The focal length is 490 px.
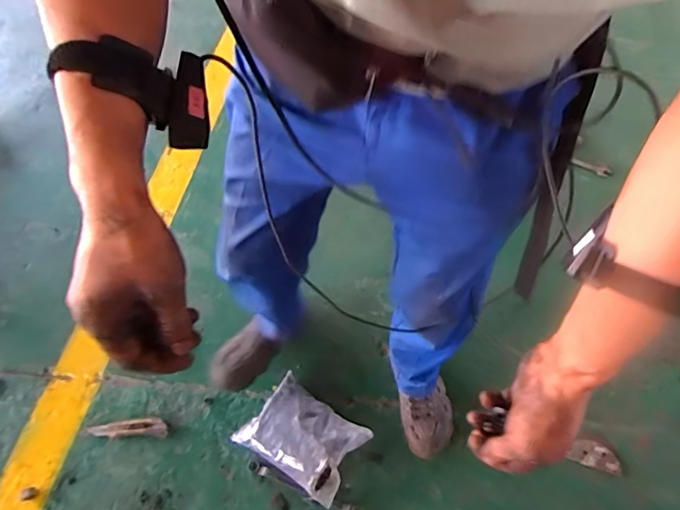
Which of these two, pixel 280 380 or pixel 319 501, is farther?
pixel 280 380

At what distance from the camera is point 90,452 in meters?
1.069

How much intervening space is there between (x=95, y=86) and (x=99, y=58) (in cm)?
2.1

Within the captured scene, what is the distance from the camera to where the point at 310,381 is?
113.3 centimetres

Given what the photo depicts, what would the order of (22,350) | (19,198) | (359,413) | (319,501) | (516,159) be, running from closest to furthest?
1. (516,159)
2. (319,501)
3. (359,413)
4. (22,350)
5. (19,198)

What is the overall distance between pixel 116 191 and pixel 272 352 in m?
0.809

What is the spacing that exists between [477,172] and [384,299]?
2.454ft

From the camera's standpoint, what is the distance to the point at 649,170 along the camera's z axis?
1.028ft

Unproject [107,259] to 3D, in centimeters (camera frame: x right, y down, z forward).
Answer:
(-15.0, 0.3, 33.6)

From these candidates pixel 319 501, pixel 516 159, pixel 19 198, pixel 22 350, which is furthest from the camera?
pixel 19 198

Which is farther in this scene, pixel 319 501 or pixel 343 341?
pixel 343 341

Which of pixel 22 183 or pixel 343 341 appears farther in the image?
pixel 22 183

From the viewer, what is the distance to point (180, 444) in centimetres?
106.7

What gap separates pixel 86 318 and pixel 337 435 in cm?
74.3

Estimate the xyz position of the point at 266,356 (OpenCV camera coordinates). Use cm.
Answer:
(-15.6, 22.3, 109.2)

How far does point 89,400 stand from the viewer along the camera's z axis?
44.77 inches

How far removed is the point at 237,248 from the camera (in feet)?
2.299

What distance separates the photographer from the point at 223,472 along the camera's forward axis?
3.391 feet

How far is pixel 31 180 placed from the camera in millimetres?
1380

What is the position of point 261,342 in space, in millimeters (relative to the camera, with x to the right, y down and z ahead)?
(-162, 186, 1060)

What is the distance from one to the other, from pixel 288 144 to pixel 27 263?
3.353ft

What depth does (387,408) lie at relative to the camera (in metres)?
1.085

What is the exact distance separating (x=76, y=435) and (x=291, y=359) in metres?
0.463
